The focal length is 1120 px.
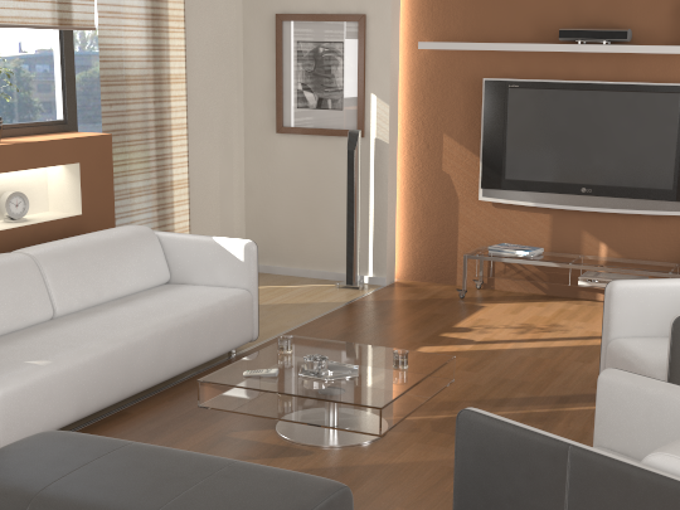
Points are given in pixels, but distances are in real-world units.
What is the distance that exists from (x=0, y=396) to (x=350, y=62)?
4.42 meters

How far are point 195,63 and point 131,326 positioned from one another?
306 cm

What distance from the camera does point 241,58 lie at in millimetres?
8684

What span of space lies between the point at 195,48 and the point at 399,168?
174 centimetres

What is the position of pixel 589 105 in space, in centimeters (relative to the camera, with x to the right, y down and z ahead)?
(174, -104, 776)

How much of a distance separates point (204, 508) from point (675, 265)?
499 centimetres

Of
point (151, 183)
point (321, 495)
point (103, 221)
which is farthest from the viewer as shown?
point (151, 183)

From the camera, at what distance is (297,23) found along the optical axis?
8.45m

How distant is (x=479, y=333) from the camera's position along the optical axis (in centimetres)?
707

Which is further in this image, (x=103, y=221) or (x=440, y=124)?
(x=440, y=124)

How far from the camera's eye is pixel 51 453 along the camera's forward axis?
3.94 m

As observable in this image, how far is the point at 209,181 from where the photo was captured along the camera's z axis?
27.6ft

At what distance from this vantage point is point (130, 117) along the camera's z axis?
7447mm

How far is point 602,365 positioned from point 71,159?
3389mm

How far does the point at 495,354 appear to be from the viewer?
6565mm

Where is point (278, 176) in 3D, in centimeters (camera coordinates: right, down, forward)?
(-47, -60, 874)

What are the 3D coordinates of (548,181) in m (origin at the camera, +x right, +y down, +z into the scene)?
(1.49, -0.52, 7.98)

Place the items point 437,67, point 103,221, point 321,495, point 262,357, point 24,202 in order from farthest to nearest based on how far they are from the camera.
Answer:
point 437,67 > point 103,221 > point 24,202 > point 262,357 > point 321,495

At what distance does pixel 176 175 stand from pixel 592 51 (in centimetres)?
301

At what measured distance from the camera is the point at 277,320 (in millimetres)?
7359

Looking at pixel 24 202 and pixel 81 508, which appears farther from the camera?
pixel 24 202

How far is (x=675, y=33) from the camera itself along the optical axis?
7.54m

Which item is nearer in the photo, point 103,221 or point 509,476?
point 509,476
